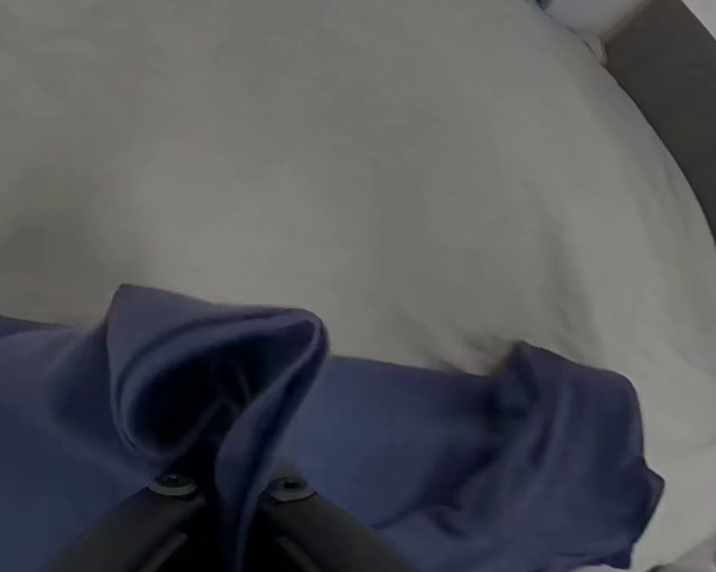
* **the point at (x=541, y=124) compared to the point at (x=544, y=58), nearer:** the point at (x=541, y=124)
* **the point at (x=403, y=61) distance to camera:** 48.4cm
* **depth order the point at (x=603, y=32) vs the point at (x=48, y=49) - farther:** the point at (x=603, y=32)
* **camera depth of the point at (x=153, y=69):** 28.5cm
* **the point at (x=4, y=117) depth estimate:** 21.0cm
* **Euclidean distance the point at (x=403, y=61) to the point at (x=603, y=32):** 106.0cm
